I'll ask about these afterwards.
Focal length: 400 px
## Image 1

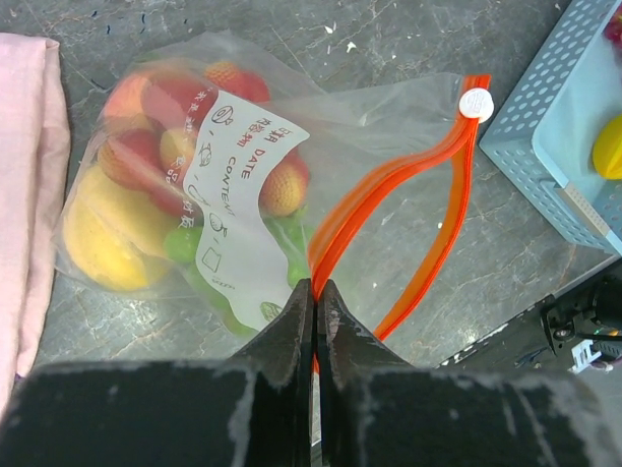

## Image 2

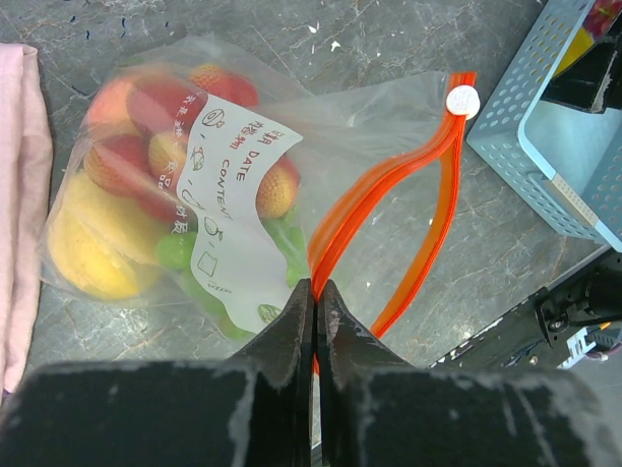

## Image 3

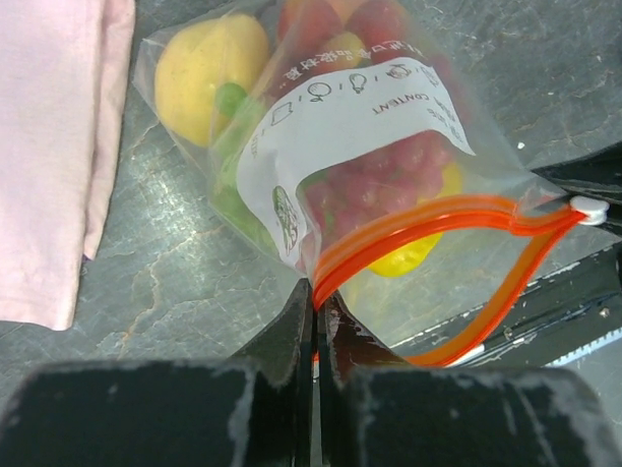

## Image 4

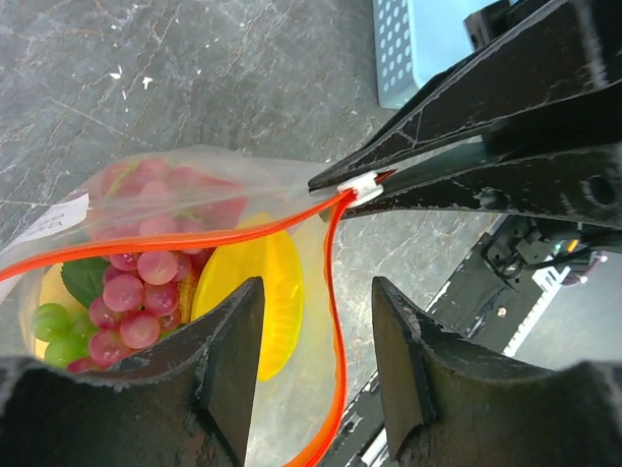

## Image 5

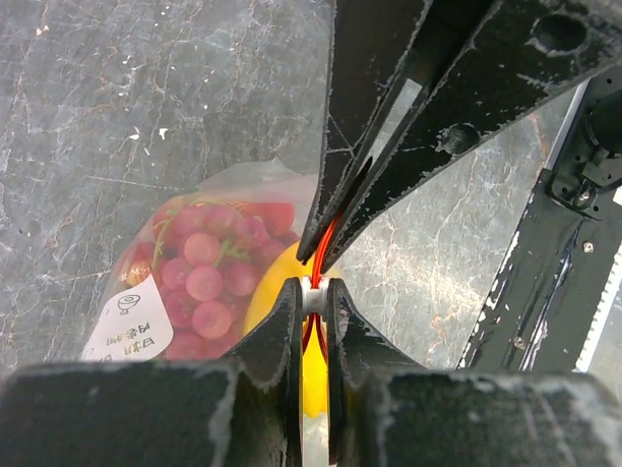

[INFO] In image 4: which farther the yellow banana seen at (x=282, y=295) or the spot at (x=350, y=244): The spot at (x=350, y=244).
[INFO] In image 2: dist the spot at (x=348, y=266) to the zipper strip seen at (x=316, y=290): 26.7 cm.
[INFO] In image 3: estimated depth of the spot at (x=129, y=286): 33.5 cm.
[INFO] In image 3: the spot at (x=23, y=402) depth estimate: 3.3 cm.
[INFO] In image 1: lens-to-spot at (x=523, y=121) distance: 37.1 cm.
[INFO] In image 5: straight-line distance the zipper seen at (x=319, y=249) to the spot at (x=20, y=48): 38.6 cm.
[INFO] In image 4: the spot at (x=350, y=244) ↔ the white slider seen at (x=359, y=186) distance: 25.8 cm.
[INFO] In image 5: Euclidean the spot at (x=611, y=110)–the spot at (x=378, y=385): 46.9 cm.
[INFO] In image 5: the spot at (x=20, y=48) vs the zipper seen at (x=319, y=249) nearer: The zipper seen at (x=319, y=249).
